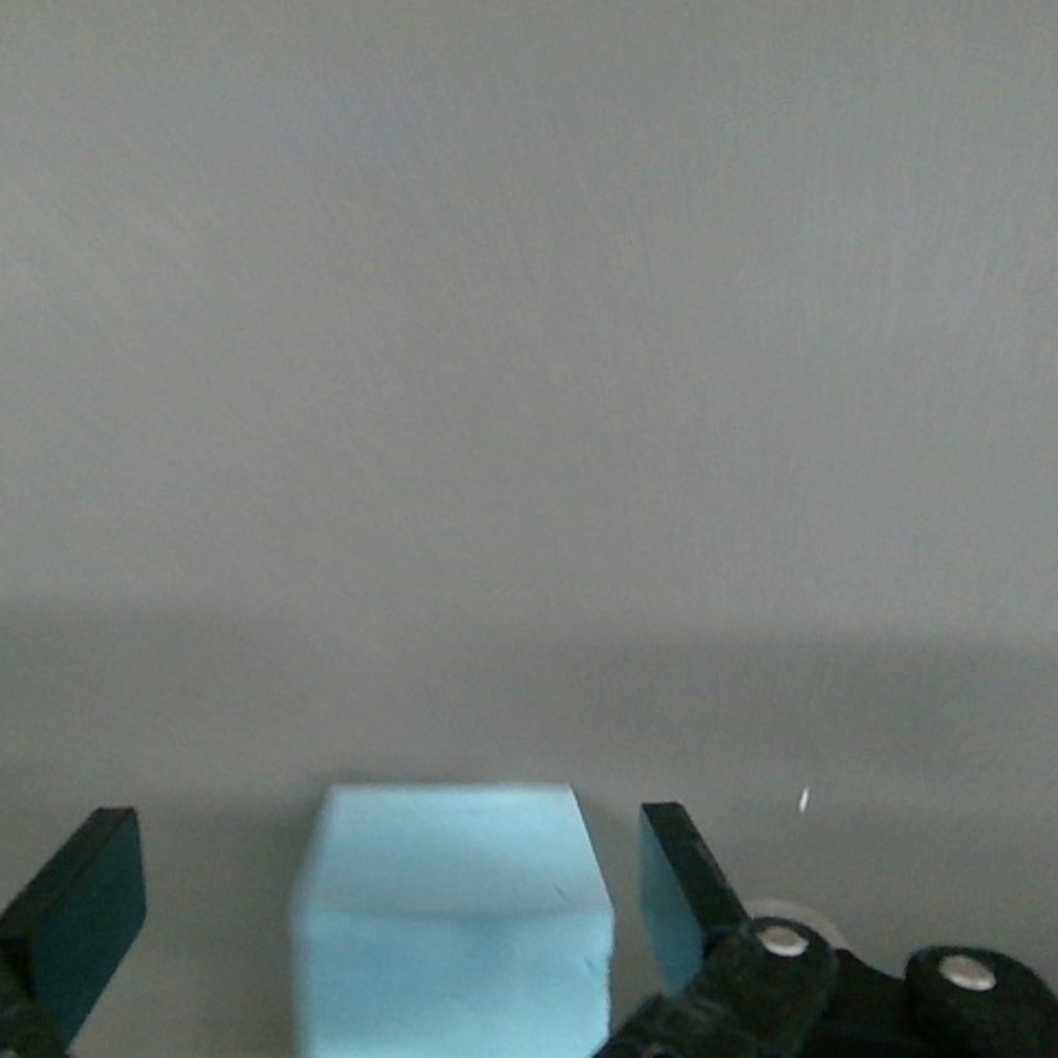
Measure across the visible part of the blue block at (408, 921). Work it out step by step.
Physical size ≈ 6.3 cm
Opposite edges: (294, 921), (613, 921)
Size in pixels = 613 - 294 = 319 px
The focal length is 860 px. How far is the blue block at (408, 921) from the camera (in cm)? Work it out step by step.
Distance from the camera = focal length × physical size / size in pixels = 860 × 6.3 / 319 = 17.0 cm
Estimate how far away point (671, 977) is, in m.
0.131
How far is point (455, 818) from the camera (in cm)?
20.7
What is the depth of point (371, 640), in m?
0.219
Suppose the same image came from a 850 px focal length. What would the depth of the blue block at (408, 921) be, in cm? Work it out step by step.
Distance from the camera = focal length × physical size / size in pixels = 850 × 6.3 / 319 = 16.8 cm
